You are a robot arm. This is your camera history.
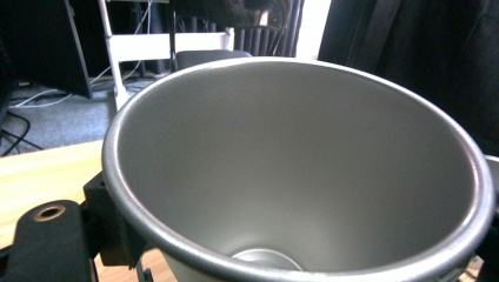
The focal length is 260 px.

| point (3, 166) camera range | 1.0 ft |
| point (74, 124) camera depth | 4.7 ft |
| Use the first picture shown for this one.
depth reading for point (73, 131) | 4.5 ft |
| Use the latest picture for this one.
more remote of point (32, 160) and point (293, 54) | point (293, 54) |
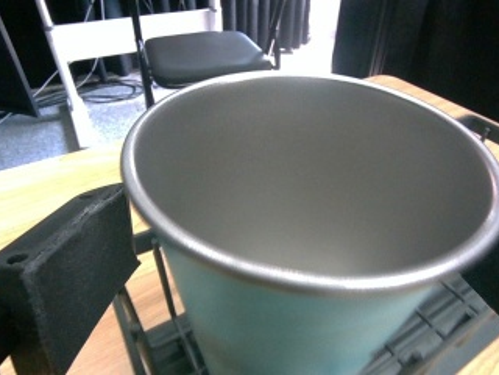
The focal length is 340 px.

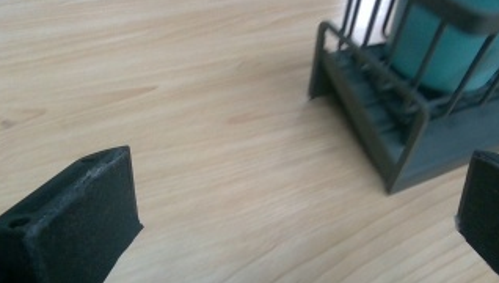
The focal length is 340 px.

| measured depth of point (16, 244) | 0.2 ft |
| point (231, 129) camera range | 0.7 ft |
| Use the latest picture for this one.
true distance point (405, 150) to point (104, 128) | 0.6 ft |
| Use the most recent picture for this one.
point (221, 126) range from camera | 0.7 ft |
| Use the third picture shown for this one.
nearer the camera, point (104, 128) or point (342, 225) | point (342, 225) |
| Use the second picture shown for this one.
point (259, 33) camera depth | 7.0 ft |
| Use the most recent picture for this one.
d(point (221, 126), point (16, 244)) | 0.6 ft |
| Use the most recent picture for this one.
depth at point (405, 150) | 0.6 ft |
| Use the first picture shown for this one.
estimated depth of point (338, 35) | 4.6 ft |
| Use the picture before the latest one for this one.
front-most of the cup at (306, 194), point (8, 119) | the cup at (306, 194) |
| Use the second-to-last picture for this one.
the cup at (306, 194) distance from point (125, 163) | 0.3 ft |
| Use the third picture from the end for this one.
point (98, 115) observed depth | 5.0 ft |
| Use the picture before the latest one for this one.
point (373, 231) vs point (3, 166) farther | point (3, 166) |
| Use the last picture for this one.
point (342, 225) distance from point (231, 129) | 0.3 ft |
